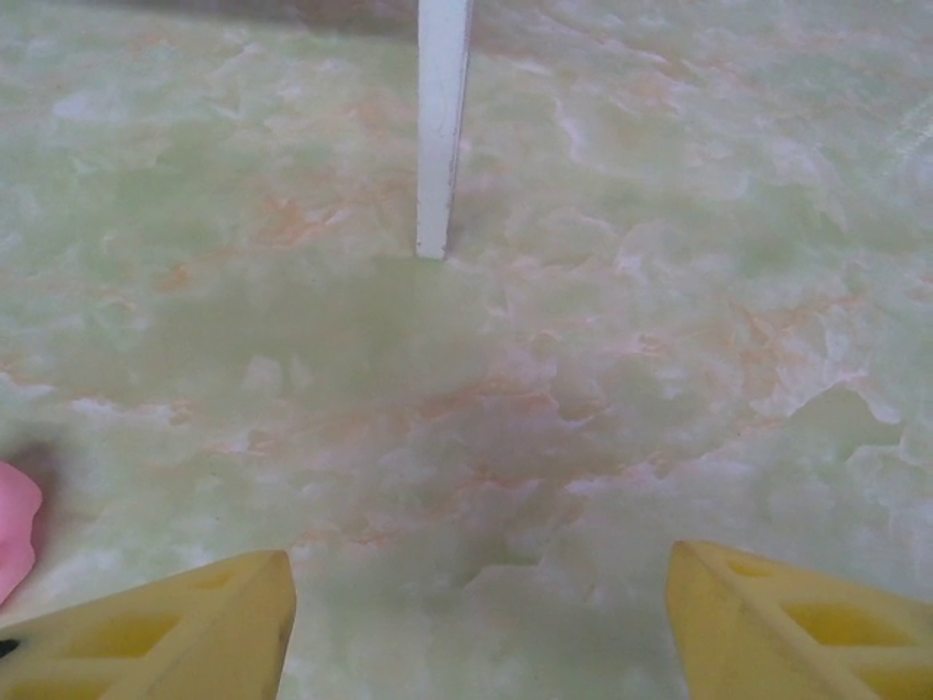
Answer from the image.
**Measuring sideways from the pink toy, which edge of the frame, right or left, could a ruler reach in the shortest distance? Answer in JSON.**
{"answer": "left"}

**To tap the pink toy on the edge farthest from the gripper, which edge should the gripper aim for, right or left as seen by the camera? Answer in JSON.**
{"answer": "left"}

